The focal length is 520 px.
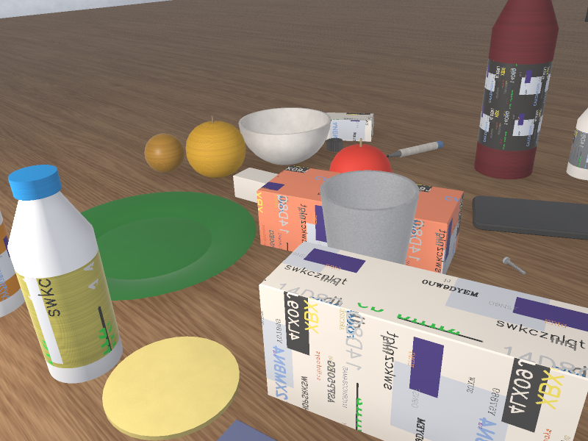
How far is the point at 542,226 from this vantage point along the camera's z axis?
56.2cm

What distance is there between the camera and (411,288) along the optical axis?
1.045ft

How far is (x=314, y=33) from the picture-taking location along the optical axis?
6.417ft

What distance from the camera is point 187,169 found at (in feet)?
2.53

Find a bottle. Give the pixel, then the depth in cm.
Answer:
(62, 278), 35.2 cm

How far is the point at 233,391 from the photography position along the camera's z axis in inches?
14.68

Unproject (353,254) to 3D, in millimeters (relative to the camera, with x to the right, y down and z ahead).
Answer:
(40, 23, 356)

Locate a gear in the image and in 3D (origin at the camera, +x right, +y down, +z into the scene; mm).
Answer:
[334,144], at (63, -118, 808)

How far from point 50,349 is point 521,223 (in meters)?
0.48

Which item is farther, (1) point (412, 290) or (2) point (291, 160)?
(2) point (291, 160)

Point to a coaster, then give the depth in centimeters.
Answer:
[170,388], 37.8 centimeters

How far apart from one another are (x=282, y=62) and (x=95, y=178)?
2.805 ft

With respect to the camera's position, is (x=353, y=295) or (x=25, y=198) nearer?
(x=353, y=295)

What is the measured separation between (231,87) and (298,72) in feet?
0.69

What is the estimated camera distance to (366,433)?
340 mm

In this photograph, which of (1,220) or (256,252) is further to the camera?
(256,252)

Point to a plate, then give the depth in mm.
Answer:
(167, 240), 573 mm

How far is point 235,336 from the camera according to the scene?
16.99 inches

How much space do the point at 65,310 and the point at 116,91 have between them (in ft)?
3.23

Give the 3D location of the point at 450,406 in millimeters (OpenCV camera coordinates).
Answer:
(89, 106, 296)

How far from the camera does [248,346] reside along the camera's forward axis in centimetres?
42.1
